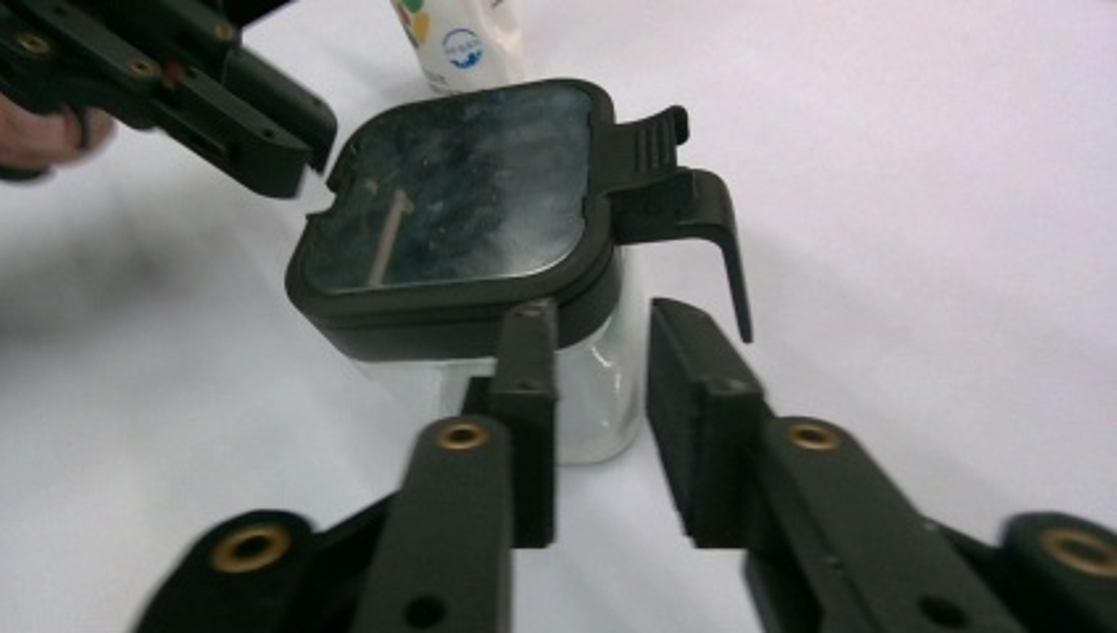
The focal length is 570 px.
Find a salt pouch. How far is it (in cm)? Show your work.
Position in the image: (462, 32)
Edges: (414, 47), (520, 47)
Apparent size = 520 - 414 = 106 px
True size ≈ 5.0 cm
Depth = focal length × true size / apparent size = 570 × 5.0 / 106 = 26.9 cm
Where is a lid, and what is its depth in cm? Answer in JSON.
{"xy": [493, 183], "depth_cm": 13.2}
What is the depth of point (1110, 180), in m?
0.197
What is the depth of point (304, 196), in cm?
29.5
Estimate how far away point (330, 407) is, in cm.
21.1
